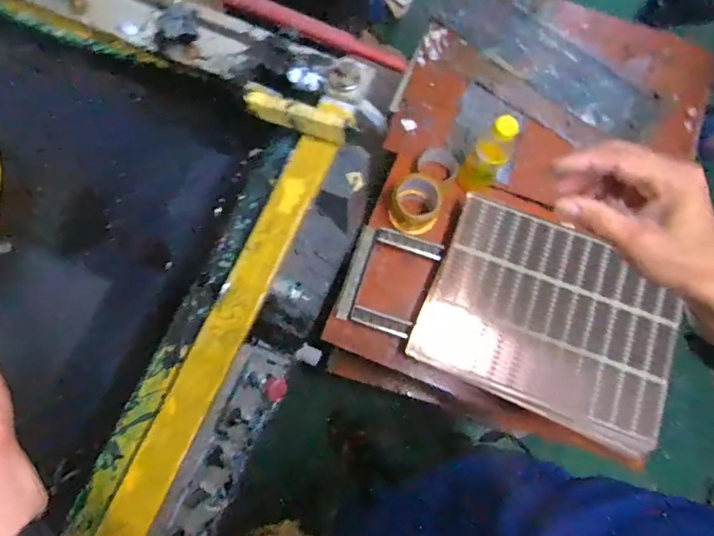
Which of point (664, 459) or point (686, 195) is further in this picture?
point (664, 459)

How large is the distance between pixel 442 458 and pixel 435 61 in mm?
908

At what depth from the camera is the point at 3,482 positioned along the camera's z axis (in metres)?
0.276

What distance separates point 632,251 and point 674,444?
0.719 metres

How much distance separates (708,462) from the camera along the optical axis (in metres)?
0.820

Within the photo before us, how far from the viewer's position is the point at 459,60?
3.502 ft

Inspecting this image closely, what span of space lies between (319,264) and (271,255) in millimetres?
287

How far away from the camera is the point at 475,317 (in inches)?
34.89

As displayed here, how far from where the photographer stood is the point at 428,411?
43.85 inches

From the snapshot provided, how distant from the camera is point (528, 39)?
3.553ft

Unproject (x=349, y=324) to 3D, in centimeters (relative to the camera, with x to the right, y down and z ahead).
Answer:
(-1.5, 11.2, 93.1)

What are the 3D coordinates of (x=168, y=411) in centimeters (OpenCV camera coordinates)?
(-18.3, 13.9, 46.0)

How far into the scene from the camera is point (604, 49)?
3.779 feet

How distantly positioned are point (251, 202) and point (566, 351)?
0.668 meters

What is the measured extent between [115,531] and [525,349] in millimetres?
710

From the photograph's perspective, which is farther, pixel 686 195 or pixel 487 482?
pixel 487 482

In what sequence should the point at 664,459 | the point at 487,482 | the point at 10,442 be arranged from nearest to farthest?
the point at 10,442
the point at 664,459
the point at 487,482

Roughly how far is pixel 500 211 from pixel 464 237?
8.7 cm

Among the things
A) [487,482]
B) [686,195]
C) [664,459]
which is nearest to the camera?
[686,195]

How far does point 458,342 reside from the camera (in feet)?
2.923

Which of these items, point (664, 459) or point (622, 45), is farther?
point (622, 45)

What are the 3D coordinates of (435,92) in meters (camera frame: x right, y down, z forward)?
(0.176, -0.393, 1.064)

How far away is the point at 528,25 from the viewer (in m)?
1.077
